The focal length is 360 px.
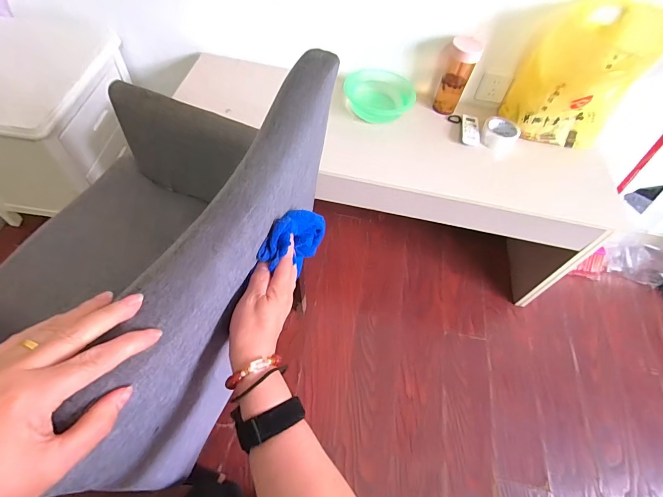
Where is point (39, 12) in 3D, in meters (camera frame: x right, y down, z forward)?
(-1.006, -0.815, 1.272)

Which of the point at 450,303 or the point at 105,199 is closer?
the point at 105,199

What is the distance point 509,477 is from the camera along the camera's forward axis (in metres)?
1.033

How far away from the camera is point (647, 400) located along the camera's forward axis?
1163 millimetres

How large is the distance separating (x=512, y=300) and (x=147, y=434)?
1305mm

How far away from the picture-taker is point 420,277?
134.9cm

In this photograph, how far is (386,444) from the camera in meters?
1.042

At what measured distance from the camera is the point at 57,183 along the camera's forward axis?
1360 millimetres

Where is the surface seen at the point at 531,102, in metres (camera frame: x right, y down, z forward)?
(0.555, -0.407, 1.002)

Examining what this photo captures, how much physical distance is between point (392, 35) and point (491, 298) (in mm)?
1105

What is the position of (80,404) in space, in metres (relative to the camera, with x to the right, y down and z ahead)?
(-0.165, 0.103, 0.242)

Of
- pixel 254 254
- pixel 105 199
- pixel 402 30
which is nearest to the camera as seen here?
pixel 254 254

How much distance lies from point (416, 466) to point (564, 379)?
0.582 metres

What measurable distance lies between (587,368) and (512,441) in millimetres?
385

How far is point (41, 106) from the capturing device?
1156 millimetres

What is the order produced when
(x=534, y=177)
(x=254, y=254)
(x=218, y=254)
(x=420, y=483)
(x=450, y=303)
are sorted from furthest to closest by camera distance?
(x=450, y=303) → (x=534, y=177) → (x=420, y=483) → (x=254, y=254) → (x=218, y=254)

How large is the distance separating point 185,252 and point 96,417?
13.0 centimetres

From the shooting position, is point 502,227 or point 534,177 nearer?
point 534,177

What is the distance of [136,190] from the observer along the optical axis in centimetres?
90.4

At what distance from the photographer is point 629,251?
4.749ft

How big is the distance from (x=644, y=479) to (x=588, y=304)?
1.802 ft

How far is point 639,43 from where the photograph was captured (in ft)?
2.894

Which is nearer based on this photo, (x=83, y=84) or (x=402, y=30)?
(x=83, y=84)
